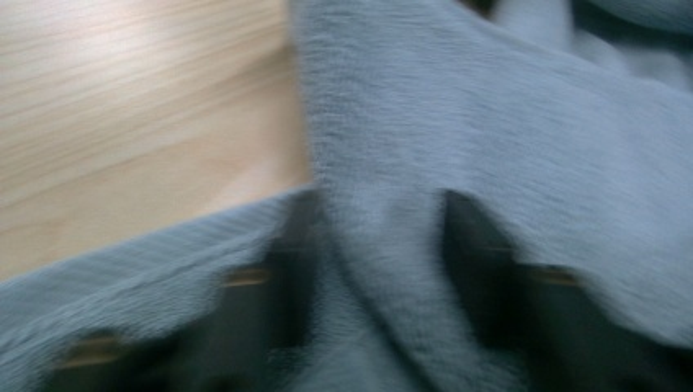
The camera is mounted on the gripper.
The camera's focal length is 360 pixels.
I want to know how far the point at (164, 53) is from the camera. ~14.4 centimeters
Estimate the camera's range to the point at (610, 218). ~12.1 centimeters
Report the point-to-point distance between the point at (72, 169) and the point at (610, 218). ~17.7 centimeters
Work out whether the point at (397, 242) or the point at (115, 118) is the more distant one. the point at (115, 118)
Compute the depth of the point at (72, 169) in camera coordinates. ~11.0 centimeters
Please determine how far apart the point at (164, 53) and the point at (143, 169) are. ~5.7 centimeters
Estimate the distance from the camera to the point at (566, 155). ~13.8 centimeters
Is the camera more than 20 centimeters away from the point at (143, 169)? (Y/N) N
